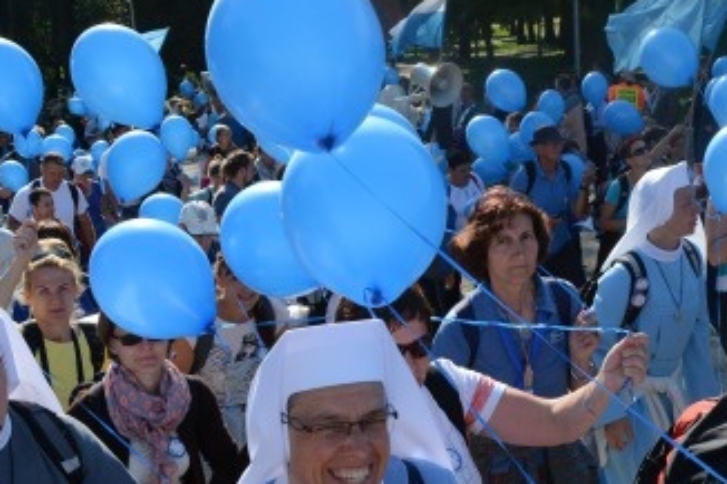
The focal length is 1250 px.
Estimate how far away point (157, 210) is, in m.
7.441
